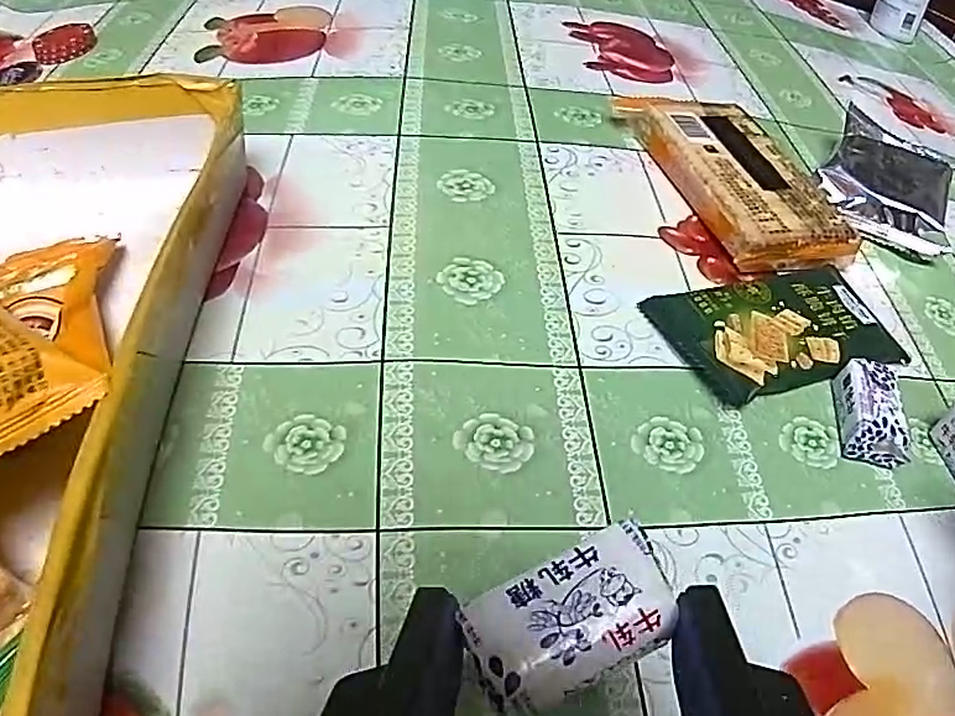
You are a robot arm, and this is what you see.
the white nougat candy @ (572, 633) grip opening	2 cm
estimated depth of the table @ (479, 291)	25 cm
larger camera distance the white nougat candy @ (572, 633) or the yellow box @ (132, 390)	the yellow box
